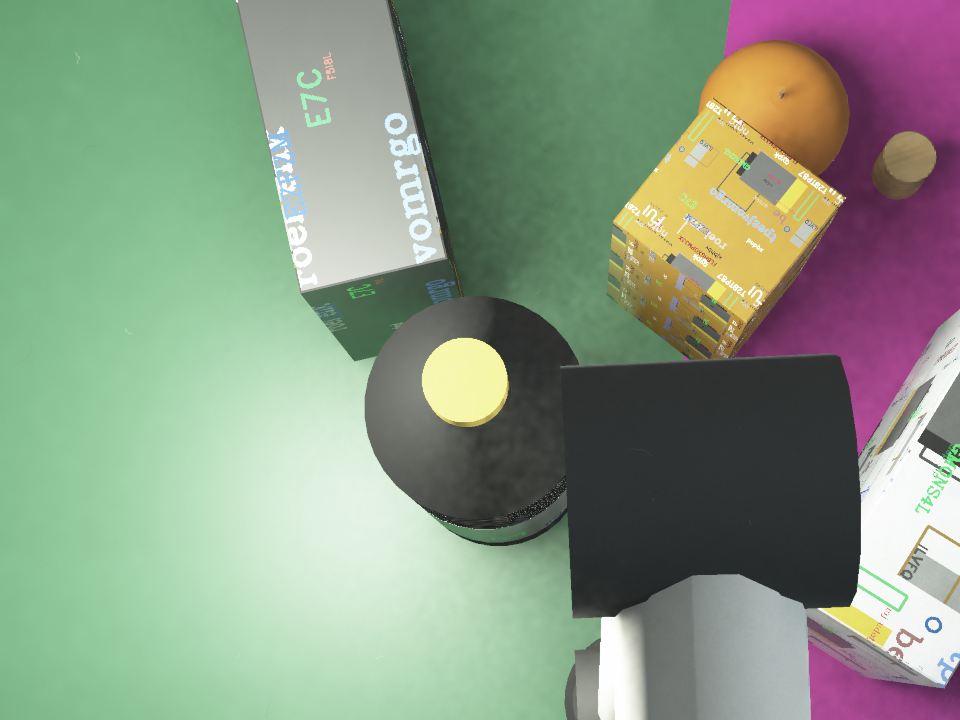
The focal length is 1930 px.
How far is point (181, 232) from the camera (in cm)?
101.3
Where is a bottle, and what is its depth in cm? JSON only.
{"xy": [474, 417], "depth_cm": 67.9}
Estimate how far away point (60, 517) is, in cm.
99.5
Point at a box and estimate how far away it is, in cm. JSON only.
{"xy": [716, 235], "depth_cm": 81.4}
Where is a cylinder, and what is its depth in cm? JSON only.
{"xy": [903, 165], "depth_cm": 95.9}
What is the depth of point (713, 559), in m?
0.381
